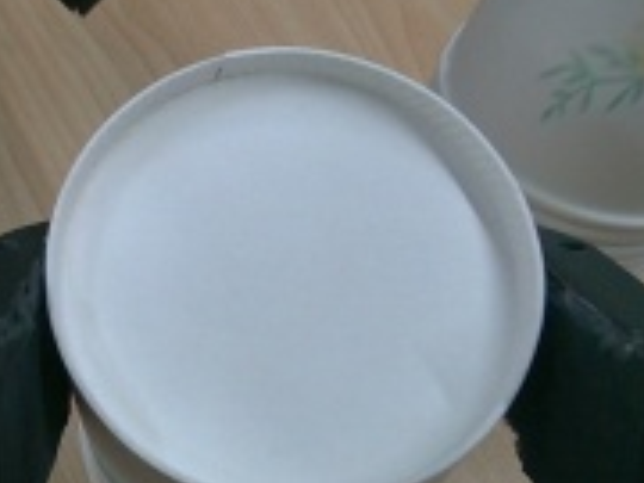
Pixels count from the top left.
**Point column 252, row 445 and point column 567, row 220: which is further from the camera?**
point column 567, row 220

**Guess how far the cup @ column 295, row 288 is from the lens.**
about 8.5 centimetres

**In this picture, how far from the camera is point column 202, row 395?**
about 7.9 centimetres

**Estimate the distance that separates the cup @ column 295, row 288 and point column 520, row 298.**
about 2.4 centimetres

**Find the distance between point column 363, row 198 and the camera.**
about 9.1 centimetres

**Depth to point column 520, row 298, please.**
about 8.8 centimetres

